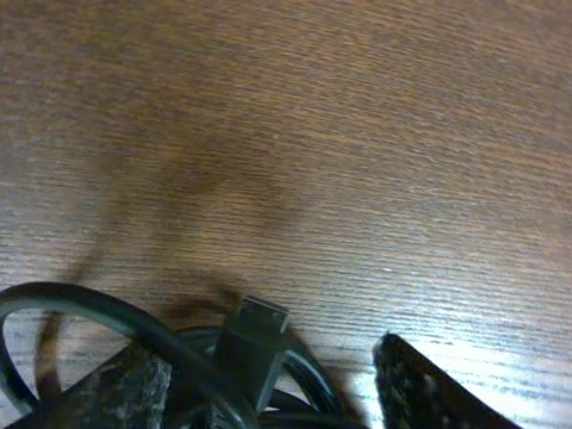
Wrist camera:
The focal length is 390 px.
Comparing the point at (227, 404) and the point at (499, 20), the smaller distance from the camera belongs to the point at (227, 404).
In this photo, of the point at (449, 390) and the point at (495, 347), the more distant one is the point at (495, 347).
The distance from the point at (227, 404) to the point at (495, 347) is 11.5 cm.
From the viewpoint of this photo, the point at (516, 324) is 14.5 cm away.
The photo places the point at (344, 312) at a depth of 13.6 cm.
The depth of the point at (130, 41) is 11.4 cm.
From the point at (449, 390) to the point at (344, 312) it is 6.9 cm.
